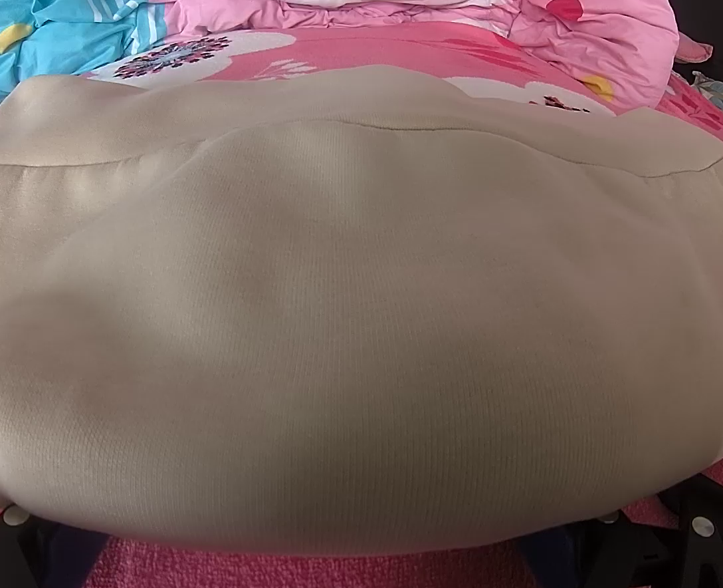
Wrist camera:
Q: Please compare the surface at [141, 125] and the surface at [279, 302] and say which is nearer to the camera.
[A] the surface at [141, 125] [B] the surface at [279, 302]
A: B
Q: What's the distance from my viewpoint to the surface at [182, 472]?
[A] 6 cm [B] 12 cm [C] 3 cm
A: A
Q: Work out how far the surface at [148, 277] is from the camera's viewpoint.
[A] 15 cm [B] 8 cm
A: B
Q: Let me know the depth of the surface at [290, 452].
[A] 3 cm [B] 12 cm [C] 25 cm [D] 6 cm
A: D
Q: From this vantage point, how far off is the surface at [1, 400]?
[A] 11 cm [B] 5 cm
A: B
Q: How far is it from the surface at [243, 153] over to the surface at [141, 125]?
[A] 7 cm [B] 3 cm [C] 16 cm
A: A
